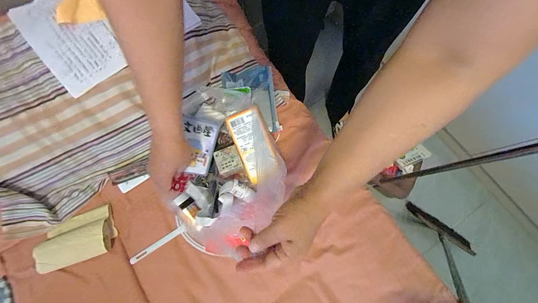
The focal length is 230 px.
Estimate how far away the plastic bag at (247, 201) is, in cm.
48.0
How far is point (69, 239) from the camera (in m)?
0.46
